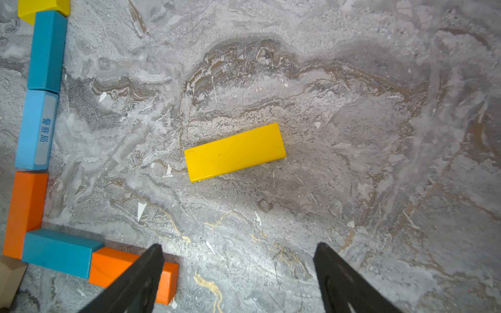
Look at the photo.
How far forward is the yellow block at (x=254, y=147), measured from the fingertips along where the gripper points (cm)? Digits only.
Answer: 8.1
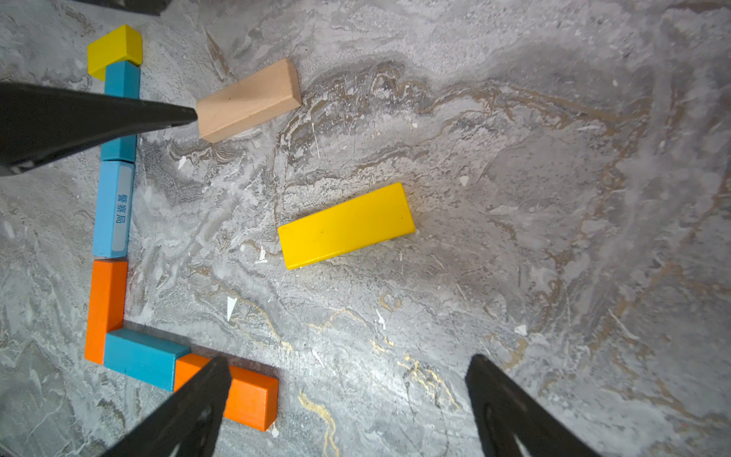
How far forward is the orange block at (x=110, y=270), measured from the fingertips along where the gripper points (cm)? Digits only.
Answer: 13.3
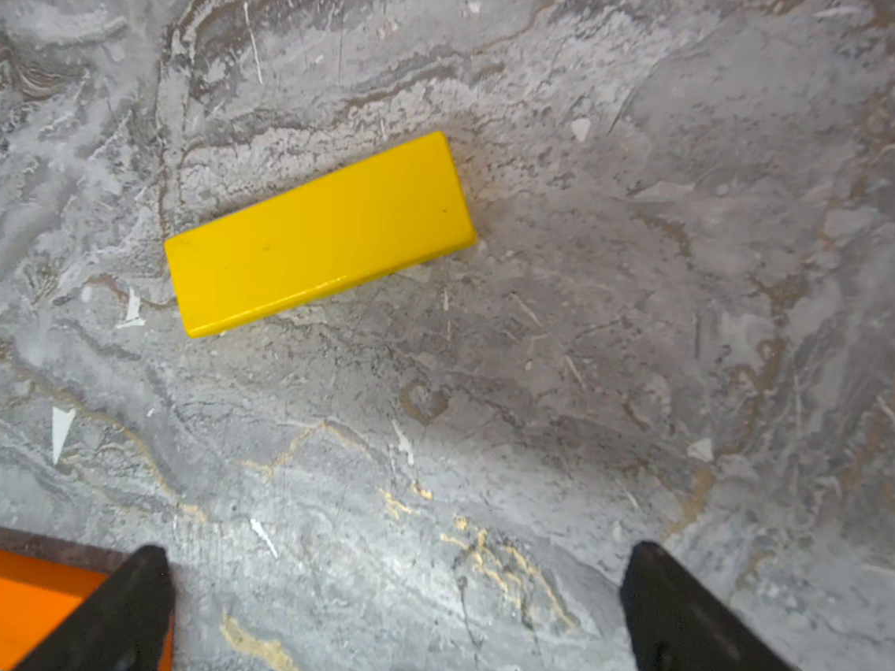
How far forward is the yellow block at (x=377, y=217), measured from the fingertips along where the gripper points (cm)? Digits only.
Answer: 7.6
